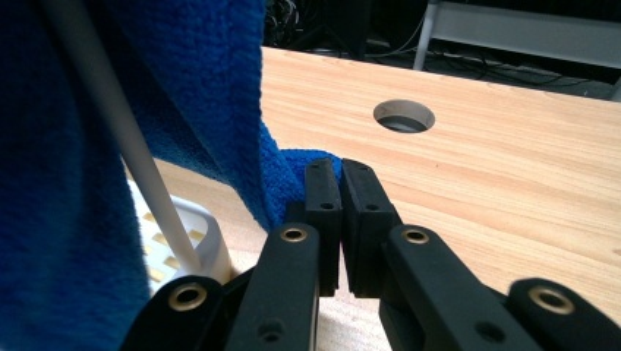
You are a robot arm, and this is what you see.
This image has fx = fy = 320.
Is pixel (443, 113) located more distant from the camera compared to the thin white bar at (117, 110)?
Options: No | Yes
Yes
